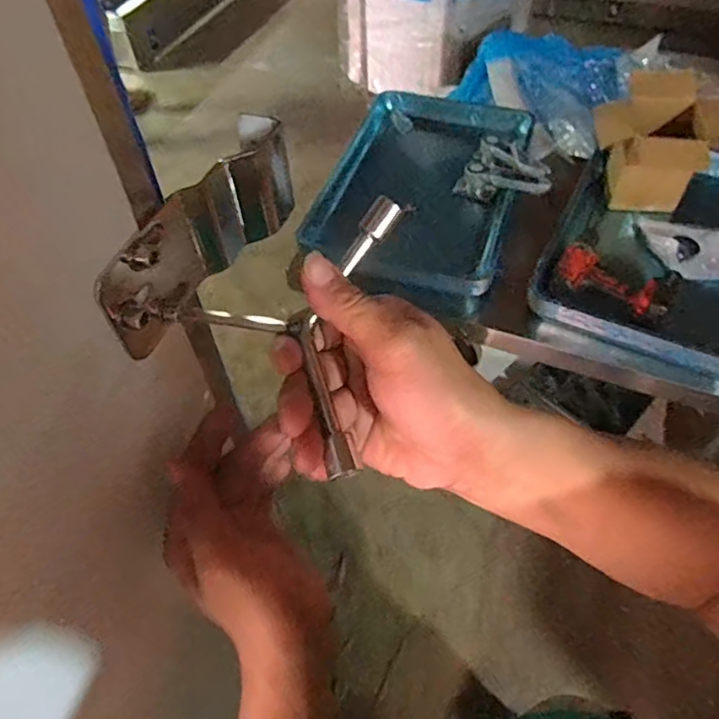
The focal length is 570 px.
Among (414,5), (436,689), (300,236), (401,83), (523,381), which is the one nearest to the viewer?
(300,236)

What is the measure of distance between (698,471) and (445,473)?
174 millimetres

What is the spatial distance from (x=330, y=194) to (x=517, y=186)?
0.40 meters

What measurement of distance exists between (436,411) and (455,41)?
236.6 centimetres

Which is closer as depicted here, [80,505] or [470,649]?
[80,505]

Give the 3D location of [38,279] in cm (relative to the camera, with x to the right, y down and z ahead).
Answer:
(-13.9, -3.4, 24.7)

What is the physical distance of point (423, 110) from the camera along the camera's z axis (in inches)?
54.41

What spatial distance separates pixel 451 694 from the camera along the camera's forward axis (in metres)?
1.30

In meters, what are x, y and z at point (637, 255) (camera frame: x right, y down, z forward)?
(0.550, -0.206, 1.130)

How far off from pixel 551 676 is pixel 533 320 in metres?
0.86

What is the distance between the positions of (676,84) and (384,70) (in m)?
1.61

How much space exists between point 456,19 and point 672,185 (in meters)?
1.45

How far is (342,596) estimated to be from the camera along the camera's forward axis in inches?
51.65

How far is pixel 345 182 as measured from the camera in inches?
49.88

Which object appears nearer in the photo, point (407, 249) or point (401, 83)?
point (407, 249)

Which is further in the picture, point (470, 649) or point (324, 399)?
point (470, 649)

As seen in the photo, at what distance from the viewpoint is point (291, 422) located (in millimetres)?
254

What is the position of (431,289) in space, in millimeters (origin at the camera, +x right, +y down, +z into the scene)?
(138, -135, 1093)

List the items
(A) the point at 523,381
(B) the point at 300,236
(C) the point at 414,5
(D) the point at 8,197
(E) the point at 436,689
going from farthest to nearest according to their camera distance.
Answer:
1. (C) the point at 414,5
2. (A) the point at 523,381
3. (E) the point at 436,689
4. (B) the point at 300,236
5. (D) the point at 8,197

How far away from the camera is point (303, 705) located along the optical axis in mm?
300

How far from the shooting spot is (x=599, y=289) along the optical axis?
3.349ft

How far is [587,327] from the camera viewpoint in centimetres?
98.2

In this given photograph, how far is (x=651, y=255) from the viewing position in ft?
3.66
